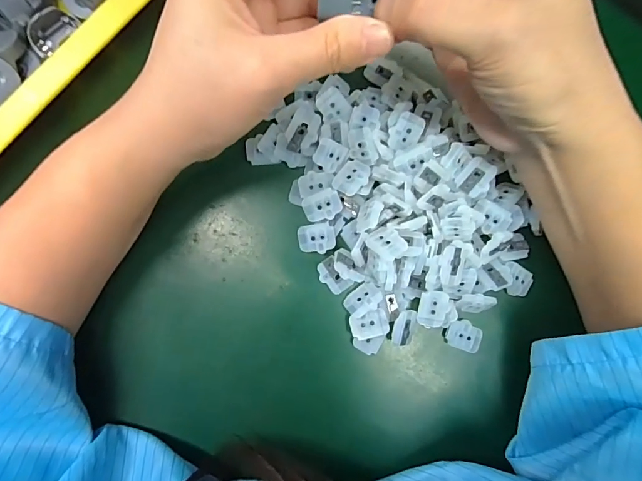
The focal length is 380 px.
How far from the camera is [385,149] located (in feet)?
0.697

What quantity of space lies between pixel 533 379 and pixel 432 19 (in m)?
0.192

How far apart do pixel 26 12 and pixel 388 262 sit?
0.237 meters

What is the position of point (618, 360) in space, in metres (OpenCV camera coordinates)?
(0.140, 0.057, 0.178)

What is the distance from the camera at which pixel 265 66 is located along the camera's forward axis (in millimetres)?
143

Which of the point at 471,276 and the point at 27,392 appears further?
the point at 471,276

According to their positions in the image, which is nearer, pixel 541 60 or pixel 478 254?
pixel 541 60

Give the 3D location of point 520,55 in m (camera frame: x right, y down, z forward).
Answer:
(0.071, -0.066, 0.133)

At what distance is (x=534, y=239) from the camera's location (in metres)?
0.227

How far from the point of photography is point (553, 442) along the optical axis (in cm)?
20.3

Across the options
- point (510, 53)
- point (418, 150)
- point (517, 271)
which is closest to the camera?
point (510, 53)

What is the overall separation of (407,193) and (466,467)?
0.490 feet

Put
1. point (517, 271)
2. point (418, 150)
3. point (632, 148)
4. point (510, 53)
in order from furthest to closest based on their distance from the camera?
point (517, 271) > point (418, 150) > point (632, 148) > point (510, 53)

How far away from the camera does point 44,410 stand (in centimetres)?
17.3

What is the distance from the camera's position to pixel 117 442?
19.8cm

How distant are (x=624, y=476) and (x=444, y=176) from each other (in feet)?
0.516

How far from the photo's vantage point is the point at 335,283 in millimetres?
224

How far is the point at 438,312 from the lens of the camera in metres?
0.220

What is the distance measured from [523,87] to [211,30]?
0.385 ft

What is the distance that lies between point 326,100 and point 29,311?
18.1 centimetres

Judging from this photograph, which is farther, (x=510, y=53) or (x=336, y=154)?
(x=336, y=154)

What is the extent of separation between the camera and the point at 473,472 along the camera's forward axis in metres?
0.196

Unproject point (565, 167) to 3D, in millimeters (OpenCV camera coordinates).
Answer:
(106, -32, 163)
